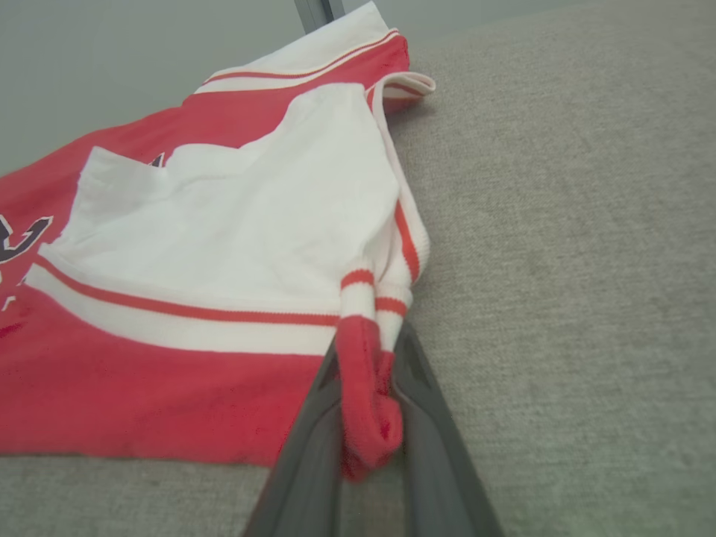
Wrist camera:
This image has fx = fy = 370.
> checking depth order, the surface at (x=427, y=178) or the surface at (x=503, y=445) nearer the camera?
The surface at (x=503, y=445)
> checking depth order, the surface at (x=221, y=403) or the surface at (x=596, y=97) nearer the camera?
The surface at (x=221, y=403)
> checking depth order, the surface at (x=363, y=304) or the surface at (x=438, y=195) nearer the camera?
The surface at (x=363, y=304)
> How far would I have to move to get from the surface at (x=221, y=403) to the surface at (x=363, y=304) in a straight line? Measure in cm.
4.7 cm
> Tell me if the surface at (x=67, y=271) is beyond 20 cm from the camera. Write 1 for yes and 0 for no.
0
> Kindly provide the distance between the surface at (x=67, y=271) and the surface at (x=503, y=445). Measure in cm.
15.8 cm
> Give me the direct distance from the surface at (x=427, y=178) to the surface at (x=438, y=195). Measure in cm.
1.2 cm
